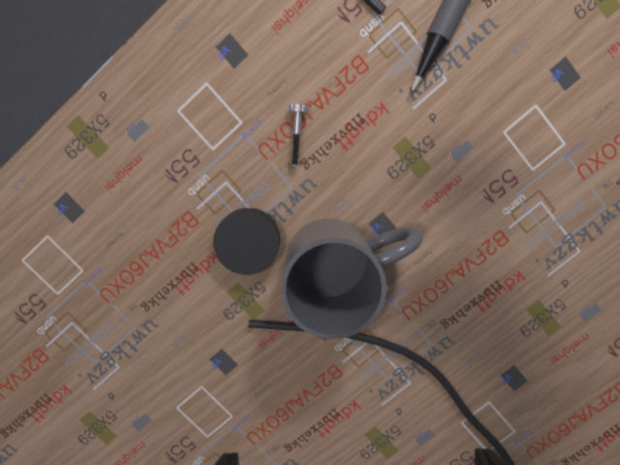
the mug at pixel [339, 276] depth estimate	351 millimeters.
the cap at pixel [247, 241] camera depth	332 millimeters.
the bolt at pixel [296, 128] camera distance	323 millimeters.
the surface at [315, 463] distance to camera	389 millimeters.
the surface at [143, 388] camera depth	374 millimeters.
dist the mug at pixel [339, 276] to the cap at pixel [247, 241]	80 millimeters.
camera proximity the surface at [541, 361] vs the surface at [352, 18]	The surface at [352, 18].
